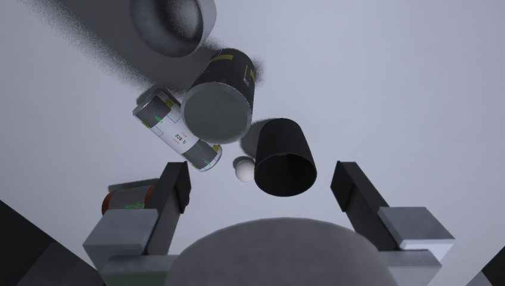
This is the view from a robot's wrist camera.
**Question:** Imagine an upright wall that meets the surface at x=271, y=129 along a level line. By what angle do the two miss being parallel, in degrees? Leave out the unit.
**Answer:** 5

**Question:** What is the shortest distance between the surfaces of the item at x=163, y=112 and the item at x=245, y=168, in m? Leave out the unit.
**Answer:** 0.037

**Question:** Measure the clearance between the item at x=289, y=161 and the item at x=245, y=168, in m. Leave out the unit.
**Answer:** 0.026

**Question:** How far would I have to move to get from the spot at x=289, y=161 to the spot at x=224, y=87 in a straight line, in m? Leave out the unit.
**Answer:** 0.208

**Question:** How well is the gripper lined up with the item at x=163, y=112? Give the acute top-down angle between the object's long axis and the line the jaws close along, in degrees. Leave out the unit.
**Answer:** 52

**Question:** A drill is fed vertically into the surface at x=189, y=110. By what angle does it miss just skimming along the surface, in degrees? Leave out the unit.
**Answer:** 90

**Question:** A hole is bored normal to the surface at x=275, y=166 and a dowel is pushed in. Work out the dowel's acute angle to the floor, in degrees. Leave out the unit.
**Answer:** 4

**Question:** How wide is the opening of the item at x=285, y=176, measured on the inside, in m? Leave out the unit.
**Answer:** 0.079

